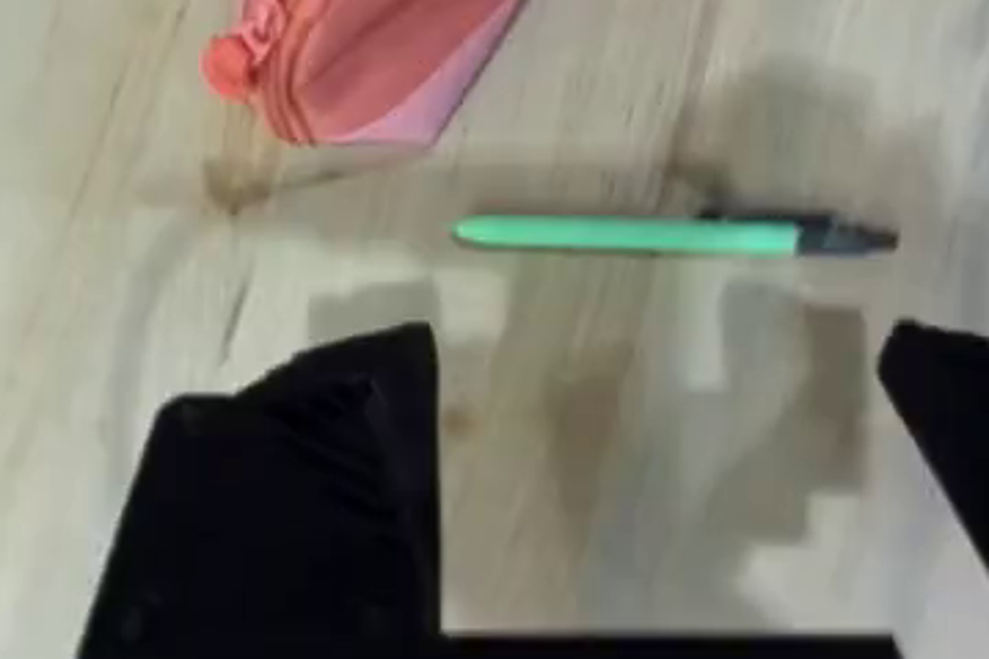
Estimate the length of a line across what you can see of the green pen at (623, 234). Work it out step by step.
True span ~ 14.5 cm
Edges: (455, 234), (891, 234)
Apparent span = 891 - 455 = 436 px
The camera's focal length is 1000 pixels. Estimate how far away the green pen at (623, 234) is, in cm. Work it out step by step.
Depth = focal length * true span / apparent span = 1000 * 14.5 / 436 = 33.3 cm
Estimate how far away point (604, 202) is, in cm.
34.6
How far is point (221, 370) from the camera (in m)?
0.347
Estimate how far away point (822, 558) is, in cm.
33.6
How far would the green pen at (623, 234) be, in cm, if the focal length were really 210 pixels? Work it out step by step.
Depth = focal length * true span / apparent span = 210 * 14.5 / 436 = 7.0 cm
